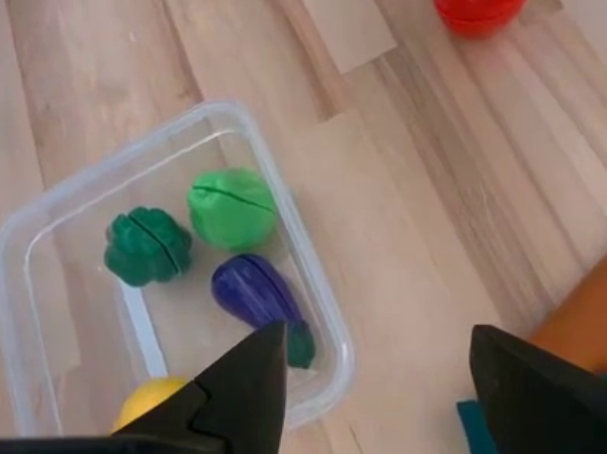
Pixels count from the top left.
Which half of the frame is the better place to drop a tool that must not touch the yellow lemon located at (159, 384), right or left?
right
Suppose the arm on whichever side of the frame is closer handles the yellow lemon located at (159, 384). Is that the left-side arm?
yes
